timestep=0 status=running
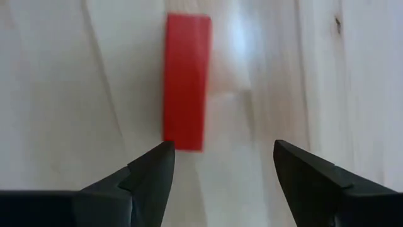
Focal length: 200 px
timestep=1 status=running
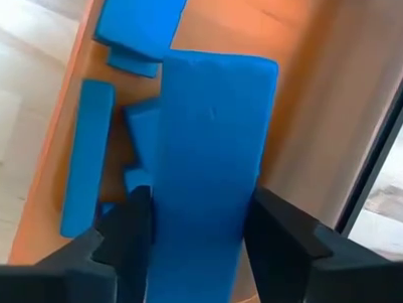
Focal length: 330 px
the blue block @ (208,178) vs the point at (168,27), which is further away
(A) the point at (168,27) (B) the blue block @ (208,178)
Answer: (A)
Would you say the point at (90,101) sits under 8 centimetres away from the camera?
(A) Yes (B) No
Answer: (B)
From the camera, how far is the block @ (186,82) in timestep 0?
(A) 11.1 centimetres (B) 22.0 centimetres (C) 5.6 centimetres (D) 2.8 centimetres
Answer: (A)
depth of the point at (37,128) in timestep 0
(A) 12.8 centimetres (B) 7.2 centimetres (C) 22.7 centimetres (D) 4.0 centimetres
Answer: (A)
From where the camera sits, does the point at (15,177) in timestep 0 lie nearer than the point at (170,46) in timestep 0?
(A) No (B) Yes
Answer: (A)
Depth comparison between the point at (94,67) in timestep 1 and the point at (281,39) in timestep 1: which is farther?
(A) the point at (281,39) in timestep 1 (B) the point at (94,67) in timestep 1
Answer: (A)
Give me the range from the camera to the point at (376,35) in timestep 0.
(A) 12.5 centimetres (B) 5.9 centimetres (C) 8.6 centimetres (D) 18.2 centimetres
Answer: (A)
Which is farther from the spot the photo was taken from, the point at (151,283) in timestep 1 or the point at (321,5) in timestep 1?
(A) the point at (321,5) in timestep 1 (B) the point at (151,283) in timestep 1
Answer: (A)
